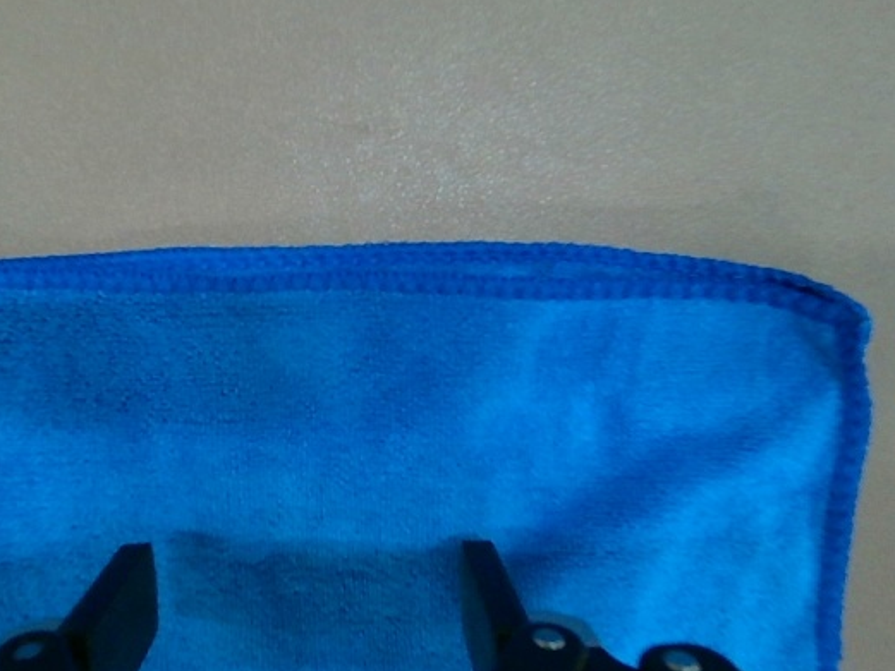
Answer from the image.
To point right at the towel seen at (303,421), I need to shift 0.0in to the left and 1.6in up.
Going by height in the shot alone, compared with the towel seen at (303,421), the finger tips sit lower.
